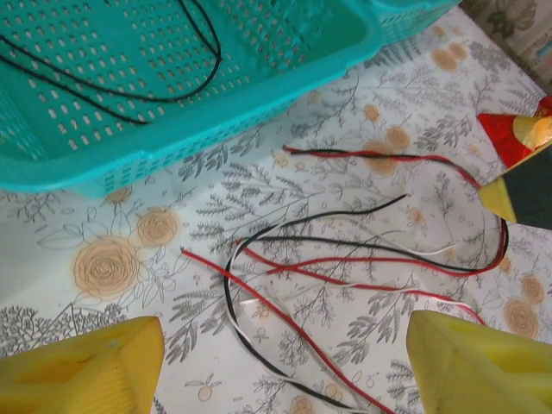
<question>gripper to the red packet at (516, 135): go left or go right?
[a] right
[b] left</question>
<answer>a</answer>
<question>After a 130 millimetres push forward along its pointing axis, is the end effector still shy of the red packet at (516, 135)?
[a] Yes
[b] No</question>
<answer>a</answer>
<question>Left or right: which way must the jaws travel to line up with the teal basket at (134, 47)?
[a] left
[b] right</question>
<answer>a</answer>
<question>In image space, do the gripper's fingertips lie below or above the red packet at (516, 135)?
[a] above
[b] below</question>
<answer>b</answer>
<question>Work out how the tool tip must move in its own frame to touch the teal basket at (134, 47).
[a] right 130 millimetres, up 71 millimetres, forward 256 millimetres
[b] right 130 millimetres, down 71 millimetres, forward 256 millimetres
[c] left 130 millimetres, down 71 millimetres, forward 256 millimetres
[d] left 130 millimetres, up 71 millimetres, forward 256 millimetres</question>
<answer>d</answer>
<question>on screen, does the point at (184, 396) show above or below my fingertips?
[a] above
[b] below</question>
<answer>b</answer>
